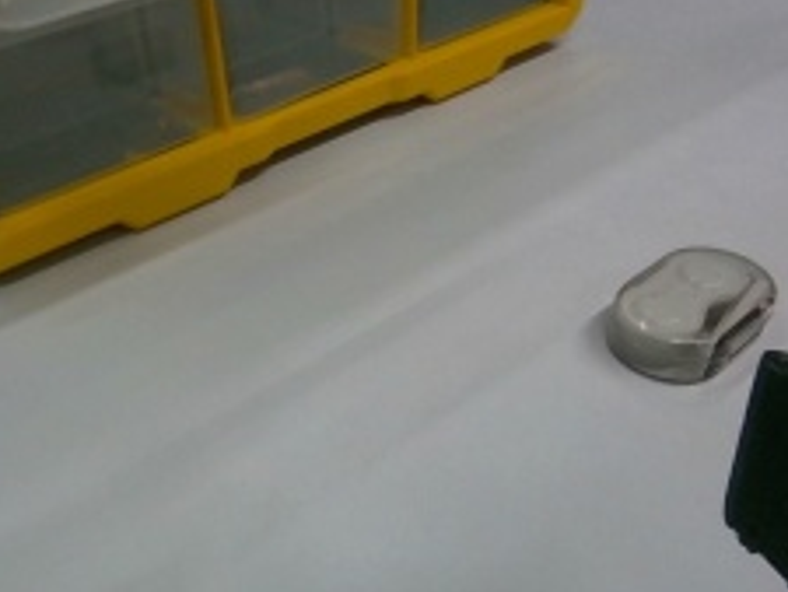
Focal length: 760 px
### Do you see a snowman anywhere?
No

